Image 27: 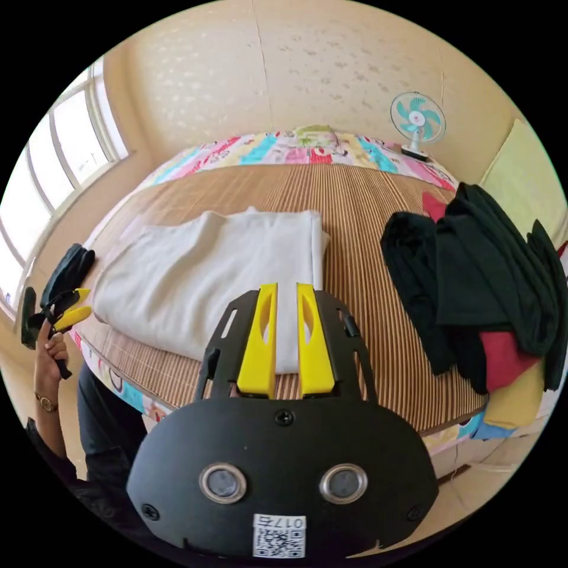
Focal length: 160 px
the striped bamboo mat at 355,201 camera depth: 39 cm
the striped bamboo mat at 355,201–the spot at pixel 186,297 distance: 46 cm
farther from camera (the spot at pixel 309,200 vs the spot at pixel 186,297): The spot at pixel 309,200
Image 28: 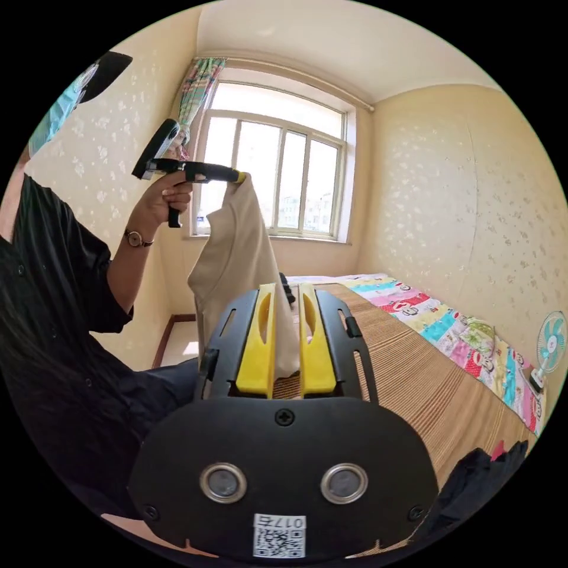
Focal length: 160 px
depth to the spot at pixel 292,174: 162 cm
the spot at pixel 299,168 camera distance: 161 cm
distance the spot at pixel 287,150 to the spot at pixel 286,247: 114 cm
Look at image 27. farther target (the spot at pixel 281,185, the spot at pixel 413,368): The spot at pixel 281,185
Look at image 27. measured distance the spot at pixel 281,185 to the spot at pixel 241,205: 15 cm
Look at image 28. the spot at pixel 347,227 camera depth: 187 cm
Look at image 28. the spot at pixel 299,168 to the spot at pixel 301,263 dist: 113 cm
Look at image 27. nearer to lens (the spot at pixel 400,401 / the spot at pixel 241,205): The spot at pixel 400,401
